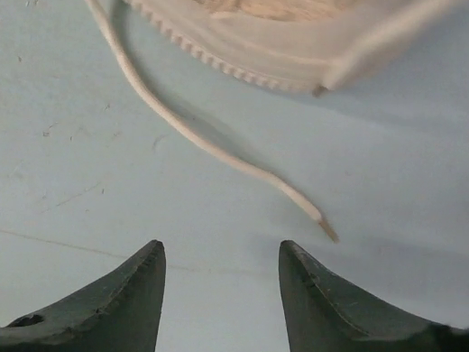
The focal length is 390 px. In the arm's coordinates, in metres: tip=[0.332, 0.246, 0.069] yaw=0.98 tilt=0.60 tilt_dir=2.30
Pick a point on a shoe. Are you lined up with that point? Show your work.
Shoe: at (298, 38)
Where the gripper would land if lowered straight down: (202, 202)
Offset right in the picture ≈ 0.031 m
Offset up in the picture ≈ 0.076 m
Picture right, in the arm's axes = (cos(yaw), sin(yaw)) = (cos(0.98), sin(0.98)) = (0.557, 0.830)
Picture up, in the arm's axes = (-sin(yaw), cos(yaw)) = (-0.830, 0.557)
Move = offset right × picture right + offset up × picture up = 0.031 × (0.557, 0.830) + 0.076 × (-0.830, 0.557) = (-0.046, 0.068) m
New position = tip + move = (0.332, 0.246) + (-0.046, 0.068) = (0.286, 0.314) m
Length of the move = √((-0.046)² + 0.068²) = 0.082 m
Lined up (within 0.02 m)? 0.082 ≥ 0.02, so no
